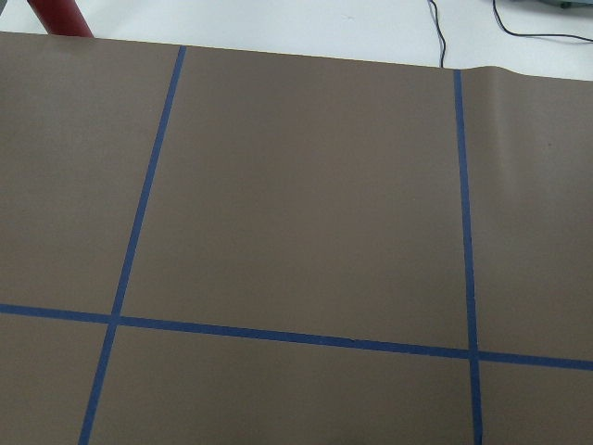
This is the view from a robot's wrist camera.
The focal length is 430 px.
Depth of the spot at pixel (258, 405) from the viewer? About 0.451 metres
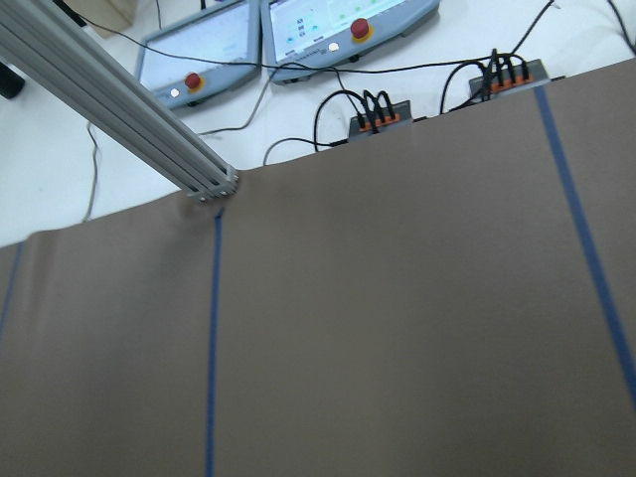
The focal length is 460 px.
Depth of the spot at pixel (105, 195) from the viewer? About 0.887 metres
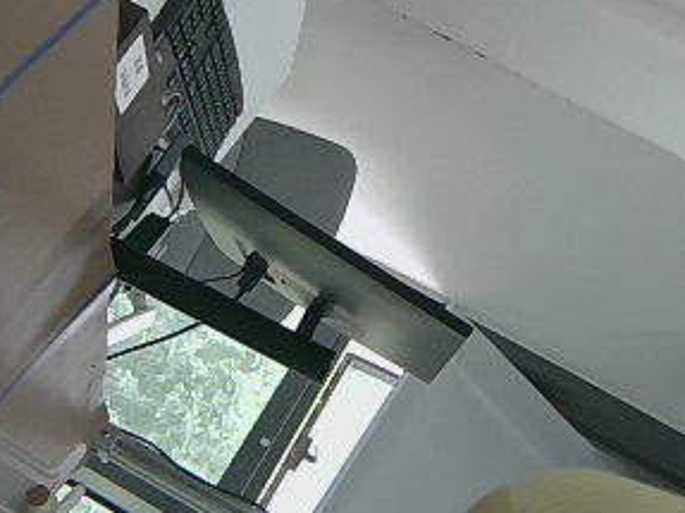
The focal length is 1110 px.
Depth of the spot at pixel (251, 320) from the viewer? About 1.255 metres
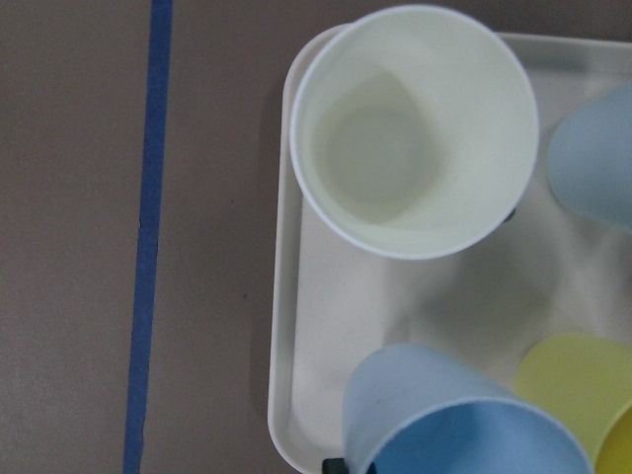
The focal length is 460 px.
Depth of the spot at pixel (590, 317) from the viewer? About 0.237 metres
